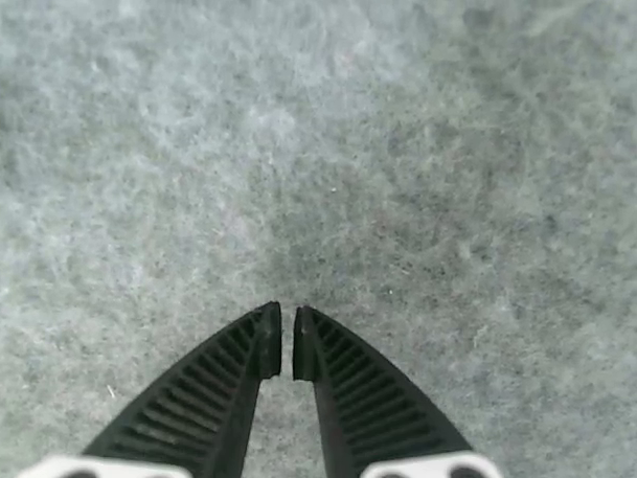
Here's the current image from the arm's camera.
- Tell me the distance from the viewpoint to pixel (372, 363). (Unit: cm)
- Around 10.4 centimeters.
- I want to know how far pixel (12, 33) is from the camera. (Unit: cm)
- 11.6 centimeters from the camera.
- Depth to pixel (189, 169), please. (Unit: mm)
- Around 124 millimeters.
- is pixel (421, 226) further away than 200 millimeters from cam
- No.
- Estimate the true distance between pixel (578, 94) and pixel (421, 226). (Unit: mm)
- Approximately 52 millimeters.
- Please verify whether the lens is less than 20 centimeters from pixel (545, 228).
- Yes.
